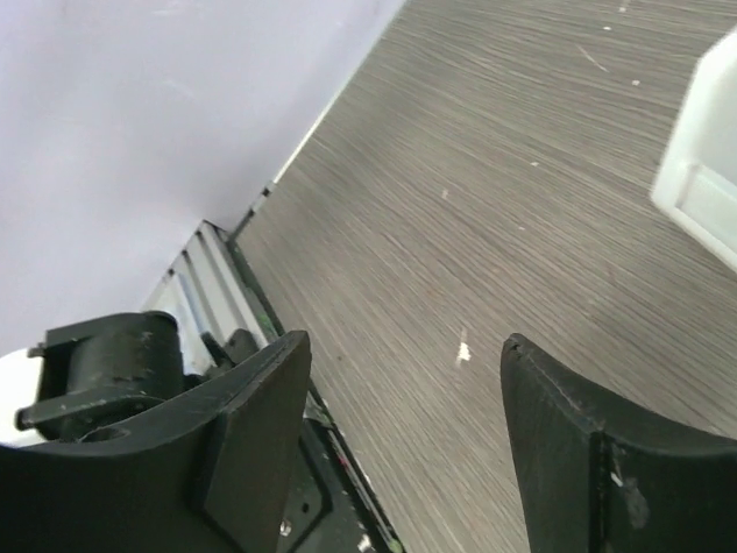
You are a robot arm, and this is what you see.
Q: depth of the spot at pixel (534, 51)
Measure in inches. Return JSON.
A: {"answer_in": 13.8}
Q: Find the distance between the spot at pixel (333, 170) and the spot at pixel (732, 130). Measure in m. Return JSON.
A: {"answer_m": 0.335}
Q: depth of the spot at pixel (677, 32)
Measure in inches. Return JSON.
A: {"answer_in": 10.9}
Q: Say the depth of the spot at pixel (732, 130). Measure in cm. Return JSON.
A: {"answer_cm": 19.1}
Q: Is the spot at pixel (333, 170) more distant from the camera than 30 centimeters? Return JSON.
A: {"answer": true}
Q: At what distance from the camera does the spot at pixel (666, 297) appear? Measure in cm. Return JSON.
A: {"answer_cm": 22.6}
